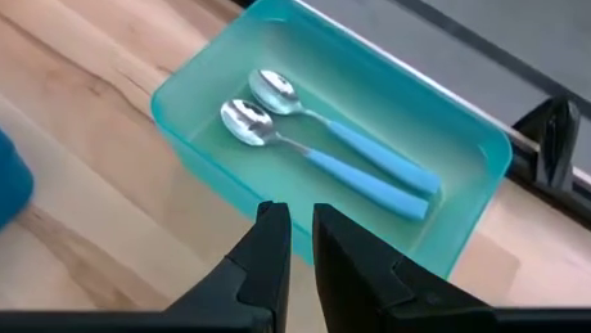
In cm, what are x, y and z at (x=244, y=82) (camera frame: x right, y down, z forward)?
(-3.8, -6.2, 30.9)

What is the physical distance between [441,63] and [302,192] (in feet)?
4.358

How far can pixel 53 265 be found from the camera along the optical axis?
0.248m

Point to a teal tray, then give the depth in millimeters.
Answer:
(330,67), 303 millimeters

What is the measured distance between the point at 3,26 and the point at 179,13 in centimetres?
13.9

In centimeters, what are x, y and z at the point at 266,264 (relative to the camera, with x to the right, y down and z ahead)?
(-0.5, 1.7, 7.2)

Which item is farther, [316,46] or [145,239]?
[316,46]

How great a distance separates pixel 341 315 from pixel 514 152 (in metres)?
0.279

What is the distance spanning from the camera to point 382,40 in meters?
1.473

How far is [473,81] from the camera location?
1.447m

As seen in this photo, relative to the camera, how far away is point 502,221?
29.7 centimetres

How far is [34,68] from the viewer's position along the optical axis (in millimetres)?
303

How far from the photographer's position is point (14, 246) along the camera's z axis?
249mm

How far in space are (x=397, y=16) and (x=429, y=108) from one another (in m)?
1.391

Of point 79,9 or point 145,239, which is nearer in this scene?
point 145,239

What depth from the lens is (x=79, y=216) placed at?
0.262m

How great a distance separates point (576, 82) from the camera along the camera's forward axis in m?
1.514

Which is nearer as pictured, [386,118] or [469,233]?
[469,233]
